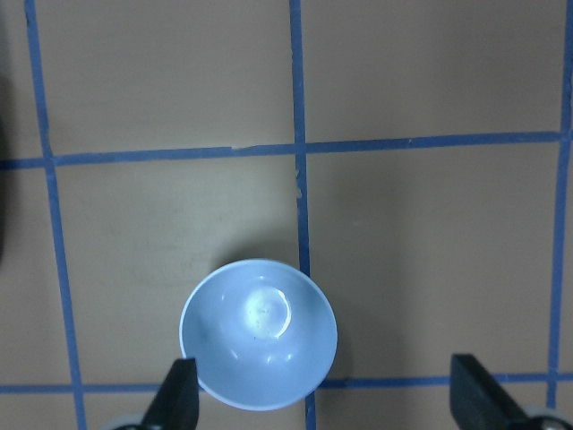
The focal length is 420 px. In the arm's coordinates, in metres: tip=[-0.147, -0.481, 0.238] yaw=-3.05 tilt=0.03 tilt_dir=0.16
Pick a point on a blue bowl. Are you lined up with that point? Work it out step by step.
Blue bowl: pixel (257, 326)
Going straight down, the gripper lands at: (311, 246)
Gap right in the image ≈ -0.055 m
Gap up in the image ≈ -0.080 m
Image right, in the arm's axes = (cos(yaw), sin(yaw)) = (cos(-3.05), sin(-3.05)) = (-0.996, -0.091)
Image up, in the arm's axes = (-sin(yaw), cos(yaw)) = (0.091, -0.996)
Move = gap right × image right + gap up × image up = -0.055 × (-0.996, -0.091) + (-0.080) × (0.091, -0.996) = (0.048, 0.085) m
Goal = tip + move = (-0.147, -0.481) + (0.048, 0.085) = (-0.099, -0.396) m
Length of the move = √(0.048² + 0.085²) = 0.098 m
Lined up (within 0.02 m)? 0.098 ≥ 0.02, so no
